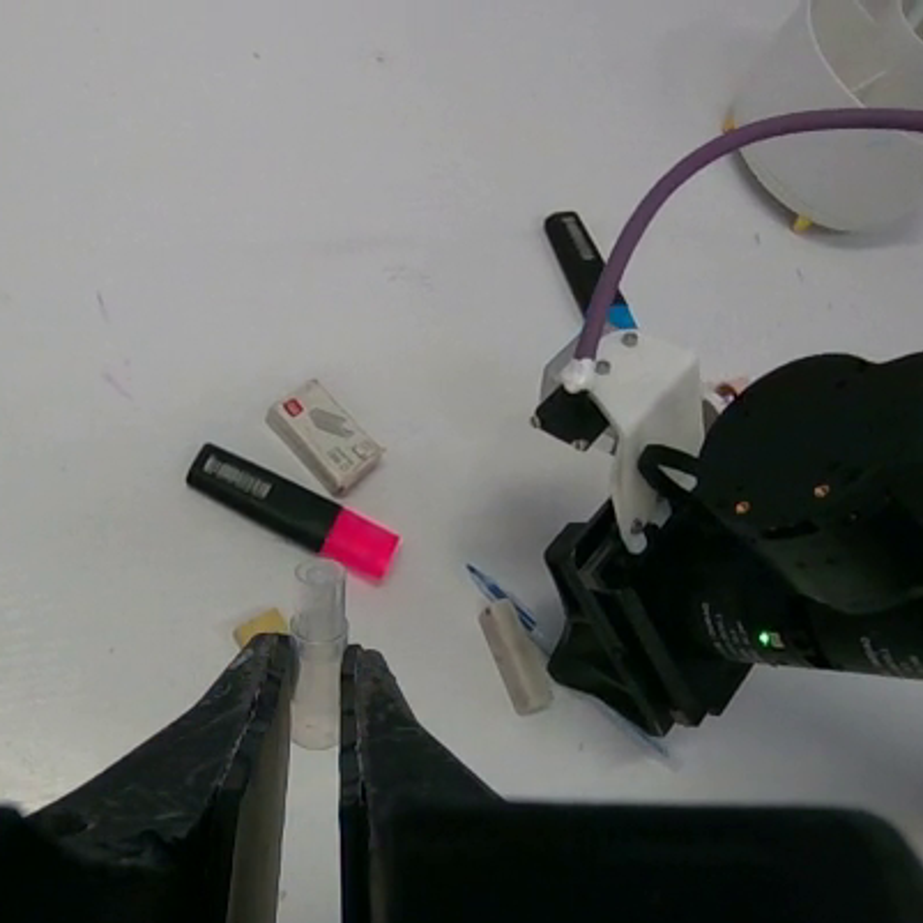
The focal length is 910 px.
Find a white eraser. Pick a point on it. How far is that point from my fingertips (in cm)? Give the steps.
Where the fingertips would meet: at (315, 662), depth ≈ 14.9 cm
White eraser: at (309, 420), depth ≈ 44.6 cm
Forward = object depth - fingertip depth = 44.6 - 14.9 = 29.7 cm
Right of the fingertips ≈ -1.5 cm
Down from the fingertips ≈ -8.6 cm
Distance = √(forward² + right² + down²) = √(29.7² + (-1.5)² + (-8.6)²) = 31.0 cm
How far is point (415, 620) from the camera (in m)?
0.441
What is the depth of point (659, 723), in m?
0.381
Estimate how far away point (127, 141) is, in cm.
49.3
